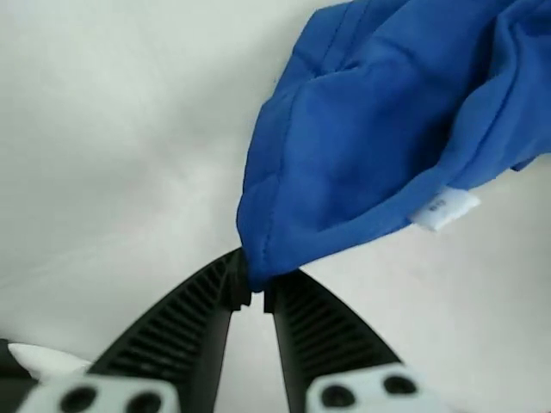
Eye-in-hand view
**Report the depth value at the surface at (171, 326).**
94 mm

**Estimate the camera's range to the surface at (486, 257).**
200 mm

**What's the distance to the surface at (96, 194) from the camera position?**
200 mm

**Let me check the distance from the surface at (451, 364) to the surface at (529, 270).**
69 mm

